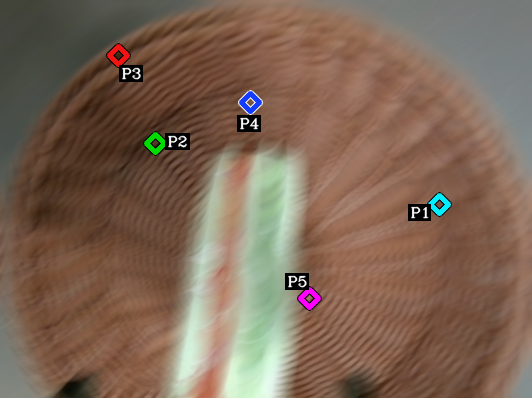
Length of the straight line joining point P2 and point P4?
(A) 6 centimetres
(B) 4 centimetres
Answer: (A)
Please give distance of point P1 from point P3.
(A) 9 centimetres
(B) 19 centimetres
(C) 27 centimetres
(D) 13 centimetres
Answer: (B)
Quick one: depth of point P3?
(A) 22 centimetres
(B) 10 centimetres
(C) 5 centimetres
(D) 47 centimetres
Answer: (A)
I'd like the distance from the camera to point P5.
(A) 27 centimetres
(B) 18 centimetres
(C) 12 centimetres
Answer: (A)
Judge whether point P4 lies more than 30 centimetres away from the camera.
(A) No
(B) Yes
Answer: (A)
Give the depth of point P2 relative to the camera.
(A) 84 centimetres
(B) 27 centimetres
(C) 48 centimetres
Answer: (B)
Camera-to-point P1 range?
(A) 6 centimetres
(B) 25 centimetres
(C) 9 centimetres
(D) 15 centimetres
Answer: (B)
